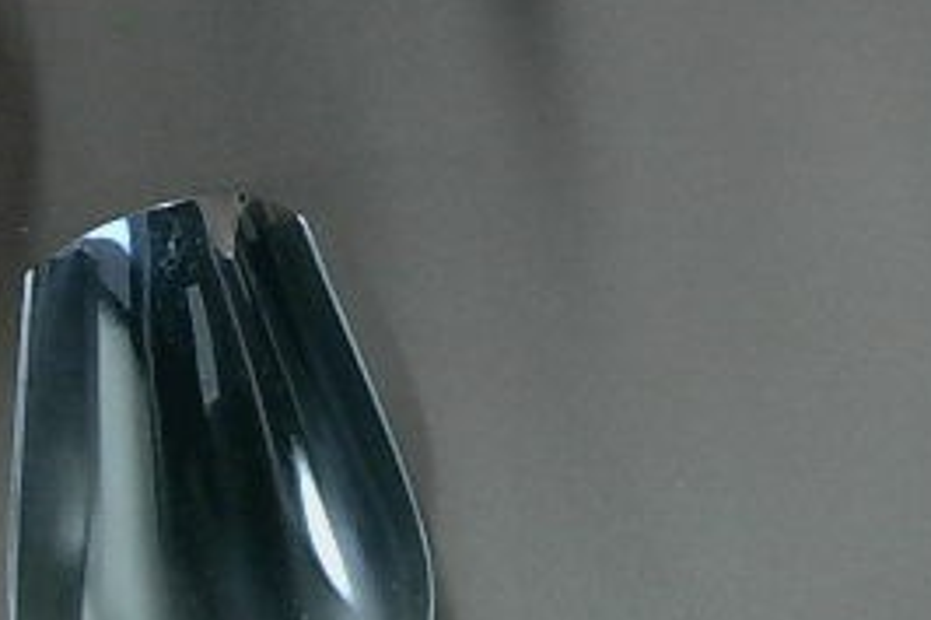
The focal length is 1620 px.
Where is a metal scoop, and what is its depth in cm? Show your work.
Pixel: (229, 548)
Edges: (12, 607), (435, 607)
Span in the image = 435 - 12 = 423 px
Physical span ≈ 9.8 cm
Distance = focal length * physical span / span in the image = 1620 * 9.8 / 423 = 37.5 cm
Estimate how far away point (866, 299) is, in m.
0.403
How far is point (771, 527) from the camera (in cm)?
40.0
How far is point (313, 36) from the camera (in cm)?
41.3
